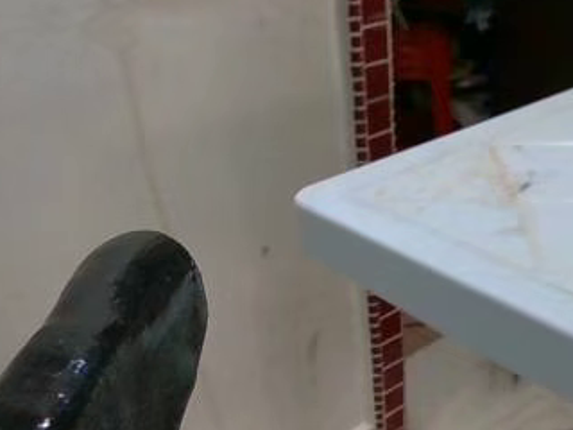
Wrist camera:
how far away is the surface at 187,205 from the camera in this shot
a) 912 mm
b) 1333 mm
a

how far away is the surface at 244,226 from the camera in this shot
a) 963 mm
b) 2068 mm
a

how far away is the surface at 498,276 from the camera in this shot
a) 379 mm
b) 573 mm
a

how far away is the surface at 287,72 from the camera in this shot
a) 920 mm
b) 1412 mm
a

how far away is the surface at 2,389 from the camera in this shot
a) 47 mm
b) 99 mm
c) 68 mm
c

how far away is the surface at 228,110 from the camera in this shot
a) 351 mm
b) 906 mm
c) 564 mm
b

